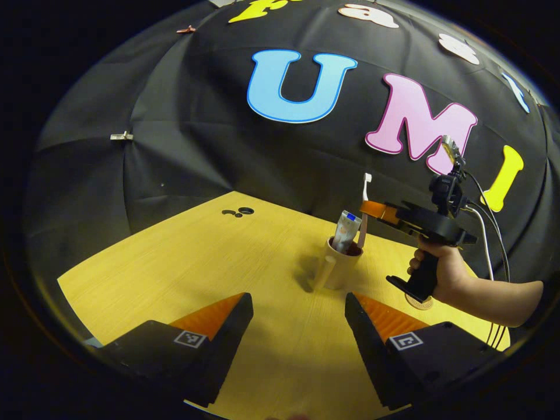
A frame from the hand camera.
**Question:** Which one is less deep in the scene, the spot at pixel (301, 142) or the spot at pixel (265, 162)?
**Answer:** For the spot at pixel (301, 142) versus the spot at pixel (265, 162), closer to the camera is the spot at pixel (301, 142).

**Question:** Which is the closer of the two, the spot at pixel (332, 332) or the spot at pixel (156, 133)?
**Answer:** The spot at pixel (332, 332) and the spot at pixel (156, 133) differ in depth, and the closer of them is the spot at pixel (332, 332).

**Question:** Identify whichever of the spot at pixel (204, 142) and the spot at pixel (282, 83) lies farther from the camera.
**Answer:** Of the spot at pixel (204, 142) and the spot at pixel (282, 83), the more distant from the viewpoint is the spot at pixel (204, 142).

